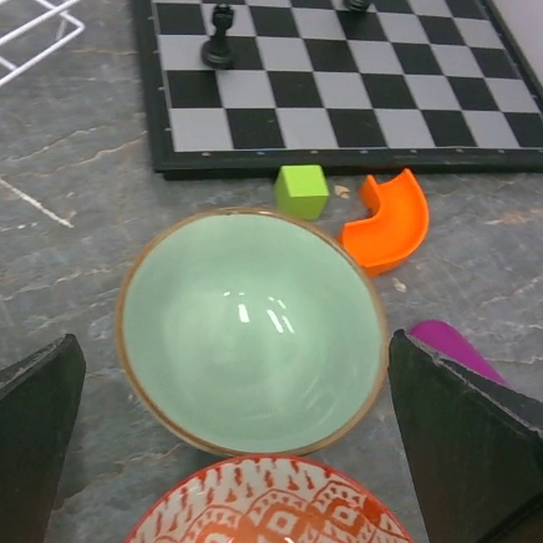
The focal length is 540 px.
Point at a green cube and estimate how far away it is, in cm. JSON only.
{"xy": [303, 192], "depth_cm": 32.4}
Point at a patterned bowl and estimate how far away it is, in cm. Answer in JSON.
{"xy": [267, 521], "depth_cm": 20.6}
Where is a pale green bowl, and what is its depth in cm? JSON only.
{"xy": [252, 321], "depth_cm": 26.4}
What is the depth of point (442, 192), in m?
0.377
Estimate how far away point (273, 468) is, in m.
0.200
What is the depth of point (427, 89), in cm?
39.7
